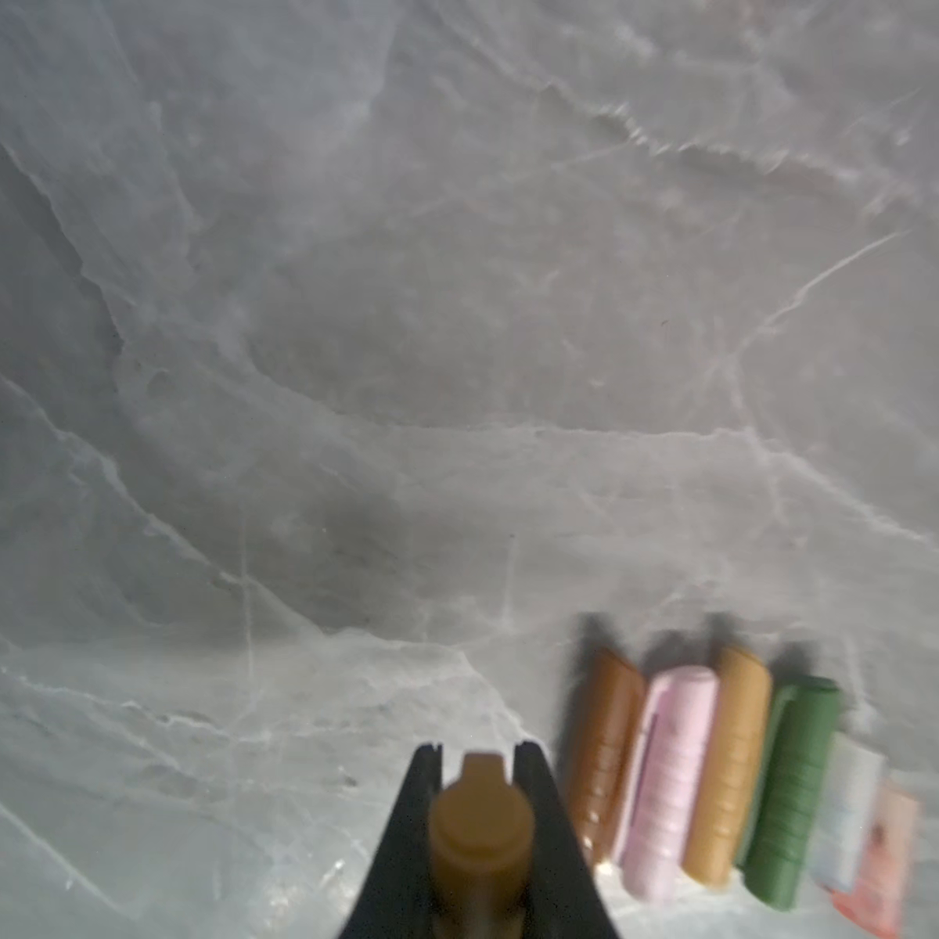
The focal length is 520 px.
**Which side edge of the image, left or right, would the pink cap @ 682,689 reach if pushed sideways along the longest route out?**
left

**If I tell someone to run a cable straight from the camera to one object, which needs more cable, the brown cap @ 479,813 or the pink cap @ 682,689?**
the pink cap

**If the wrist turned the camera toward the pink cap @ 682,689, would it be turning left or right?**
right

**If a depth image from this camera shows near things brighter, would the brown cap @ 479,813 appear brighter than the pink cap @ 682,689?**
yes

